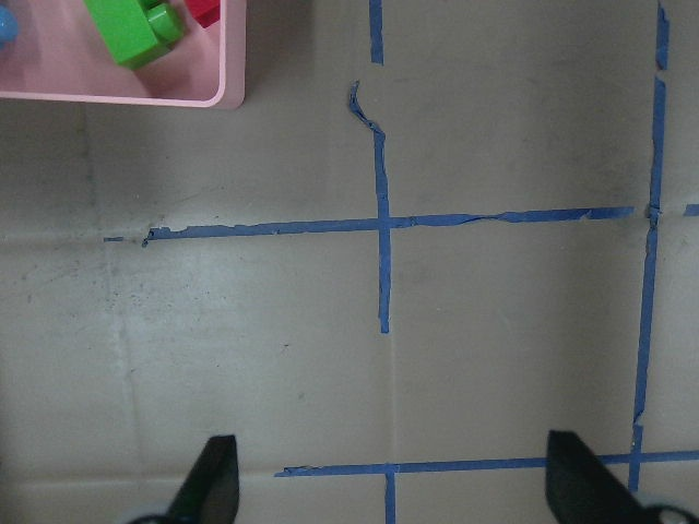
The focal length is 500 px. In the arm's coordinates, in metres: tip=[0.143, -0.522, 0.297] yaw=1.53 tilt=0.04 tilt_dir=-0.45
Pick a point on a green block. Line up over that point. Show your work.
Green block: pixel (137, 27)
Where the gripper would land: (371, 284)
Gap right in the picture ≈ -0.177 m
Gap up in the picture ≈ 0.210 m
Picture right, in the arm's axes = (cos(yaw), sin(yaw)) = (cos(1.53), sin(1.53)) = (0.041, 0.999)
Picture up, in the arm's axes = (-sin(yaw), cos(yaw)) = (-0.999, 0.041)
Move = gap right * picture right + gap up * picture up = -0.177 * (0.041, 0.999) + 0.210 * (-0.999, 0.041) = (-0.217, -0.168) m
New position = tip + move = (0.143, -0.522) + (-0.217, -0.168) = (-0.074, -0.690) m
Distance to move = sqrt((-0.217)^2 + (-0.168)^2) = 0.274 m
Lined up before the move (within 0.02 m)? 0.274 >= 0.02, so no
